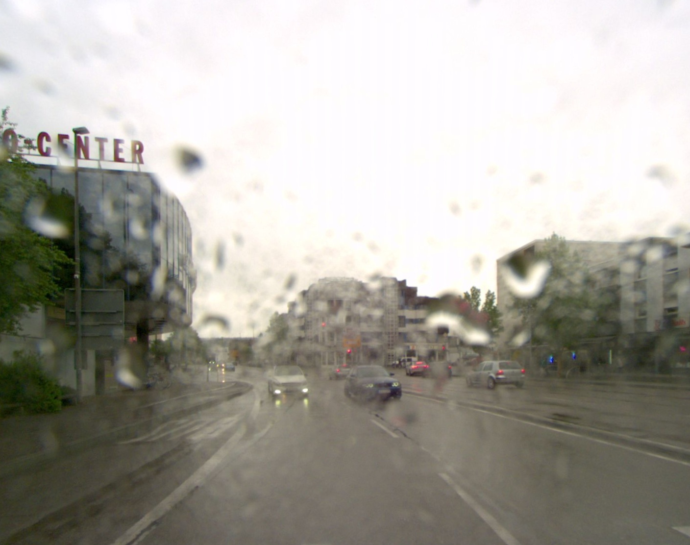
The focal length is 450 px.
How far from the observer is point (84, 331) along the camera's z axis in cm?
2102

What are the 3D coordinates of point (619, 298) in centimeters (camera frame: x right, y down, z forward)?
(2156, 210, 3439)

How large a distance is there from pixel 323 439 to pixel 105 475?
420cm

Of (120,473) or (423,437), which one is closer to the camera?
(120,473)

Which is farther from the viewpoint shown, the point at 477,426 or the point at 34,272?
the point at 34,272

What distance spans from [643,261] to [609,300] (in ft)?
11.4

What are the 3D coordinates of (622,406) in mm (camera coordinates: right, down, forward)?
(8654, 4114, 12986)

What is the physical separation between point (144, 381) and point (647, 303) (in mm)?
35147

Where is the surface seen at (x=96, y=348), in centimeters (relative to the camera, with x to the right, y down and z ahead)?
(-1152, 364, 2093)

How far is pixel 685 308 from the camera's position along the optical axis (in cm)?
2800

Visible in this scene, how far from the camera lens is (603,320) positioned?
32.2 metres

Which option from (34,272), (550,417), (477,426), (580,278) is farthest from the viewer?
(580,278)

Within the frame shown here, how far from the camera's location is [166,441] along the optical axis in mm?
9802

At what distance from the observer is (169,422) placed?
530 inches

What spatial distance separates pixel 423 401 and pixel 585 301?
2032 cm

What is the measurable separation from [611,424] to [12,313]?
581 inches

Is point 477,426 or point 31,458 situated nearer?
point 31,458

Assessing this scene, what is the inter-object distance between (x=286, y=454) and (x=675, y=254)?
3204 cm

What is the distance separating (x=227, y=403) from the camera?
1959cm

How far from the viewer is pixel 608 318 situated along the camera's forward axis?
3677 centimetres

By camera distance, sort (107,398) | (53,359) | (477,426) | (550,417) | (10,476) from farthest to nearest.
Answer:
(107,398) → (53,359) → (550,417) → (477,426) → (10,476)

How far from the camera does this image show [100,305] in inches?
845

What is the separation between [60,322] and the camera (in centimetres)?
2503
